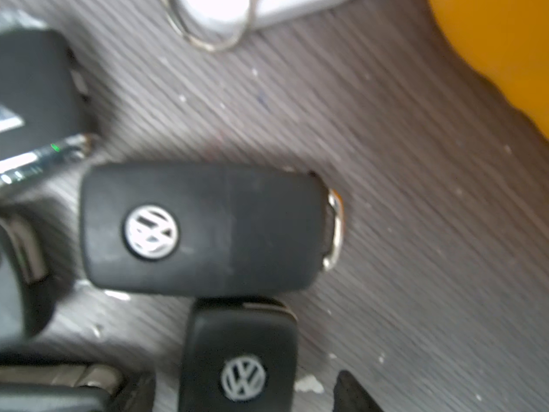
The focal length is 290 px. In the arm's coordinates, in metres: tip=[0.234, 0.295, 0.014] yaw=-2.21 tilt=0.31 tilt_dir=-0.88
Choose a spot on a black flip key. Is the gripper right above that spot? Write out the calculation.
Black flip key: pixel (240, 347)
Spot straight below the gripper: (254, 383)
Offset right in the picture ≈ -0.005 m
Offset up in the picture ≈ 0.023 m
Picture right, in the arm's axes = (cos(yaw), sin(yaw)) = (cos(-2.21), sin(-2.21)) = (-0.597, -0.803)
Picture up, in the arm's axes = (-sin(yaw), cos(yaw)) = (0.803, -0.597)
Move = offset right · picture right + offset up · picture up = -0.005 · (-0.597, -0.803) + 0.023 · (0.803, -0.597) = (0.021, -0.010) m
New position = tip + move = (0.234, 0.295) + (0.021, -0.010) = (0.255, 0.285) m
Length of the move = √(0.021² + (-0.010)²) = 0.023 m
Lined up (within 0.02 m)? 0.023 ≥ 0.02, so no
